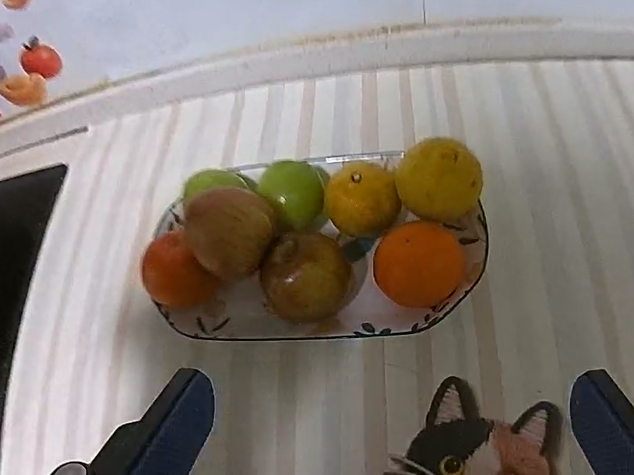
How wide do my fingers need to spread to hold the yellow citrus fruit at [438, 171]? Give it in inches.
About 2.4in.

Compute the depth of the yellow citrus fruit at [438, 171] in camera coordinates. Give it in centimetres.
The depth is 32.6cm.

